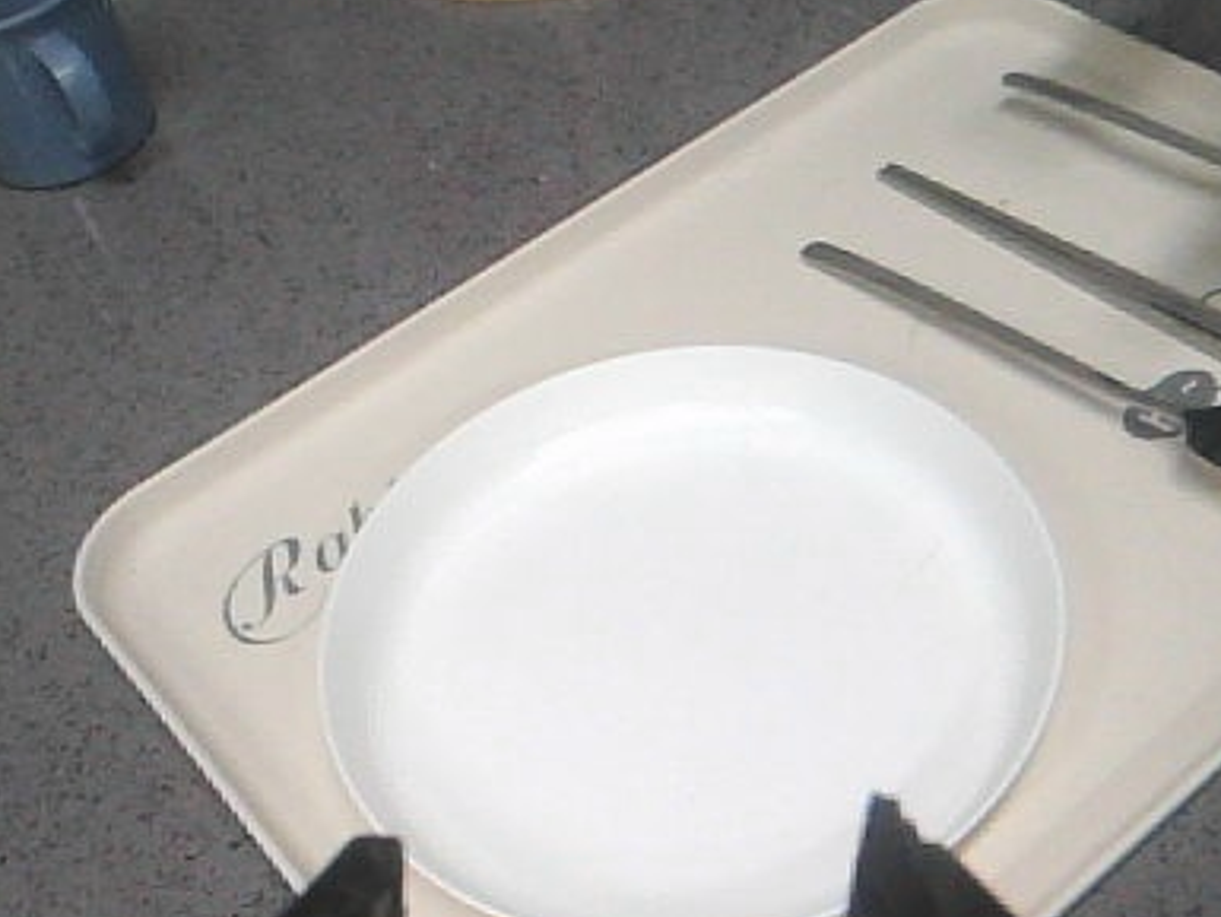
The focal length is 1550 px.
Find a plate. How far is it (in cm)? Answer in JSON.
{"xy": [696, 598], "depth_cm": 40.6}
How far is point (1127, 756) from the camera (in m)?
0.362
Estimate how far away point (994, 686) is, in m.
0.373
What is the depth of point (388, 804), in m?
0.370
